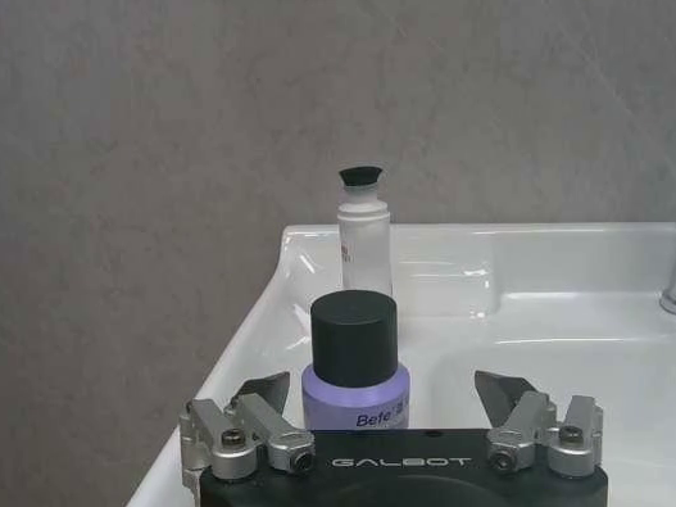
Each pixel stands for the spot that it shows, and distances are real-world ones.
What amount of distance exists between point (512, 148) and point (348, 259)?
0.762 ft

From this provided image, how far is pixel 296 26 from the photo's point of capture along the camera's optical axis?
0.49 metres

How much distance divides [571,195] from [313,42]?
0.30 m

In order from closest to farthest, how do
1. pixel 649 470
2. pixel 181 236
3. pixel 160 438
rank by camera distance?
1. pixel 649 470
2. pixel 181 236
3. pixel 160 438

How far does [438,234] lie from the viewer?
517 mm

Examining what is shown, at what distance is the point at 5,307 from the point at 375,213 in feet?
1.64

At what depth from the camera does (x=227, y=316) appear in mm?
589

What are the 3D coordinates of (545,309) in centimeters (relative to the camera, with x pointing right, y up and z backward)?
(20.1, -5.5, -48.0)

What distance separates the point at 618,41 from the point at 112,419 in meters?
0.71

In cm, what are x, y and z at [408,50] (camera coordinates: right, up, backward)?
(6.7, 19.2, -48.3)

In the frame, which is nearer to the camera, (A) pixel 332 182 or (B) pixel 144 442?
(A) pixel 332 182

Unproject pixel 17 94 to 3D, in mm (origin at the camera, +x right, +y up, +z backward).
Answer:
(-329, 163, -536)

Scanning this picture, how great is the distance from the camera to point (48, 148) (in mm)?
550

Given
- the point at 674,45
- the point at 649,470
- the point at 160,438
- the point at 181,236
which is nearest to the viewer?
the point at 649,470

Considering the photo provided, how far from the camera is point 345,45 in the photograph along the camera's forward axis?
48.8 centimetres

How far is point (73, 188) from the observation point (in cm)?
56.1

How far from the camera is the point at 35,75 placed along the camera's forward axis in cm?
52.8

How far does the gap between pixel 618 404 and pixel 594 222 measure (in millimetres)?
189

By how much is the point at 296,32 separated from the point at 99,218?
293mm

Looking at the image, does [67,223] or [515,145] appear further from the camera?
[67,223]

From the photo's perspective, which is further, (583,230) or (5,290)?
(5,290)

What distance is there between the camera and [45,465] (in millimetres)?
689

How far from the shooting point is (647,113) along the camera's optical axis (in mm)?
480
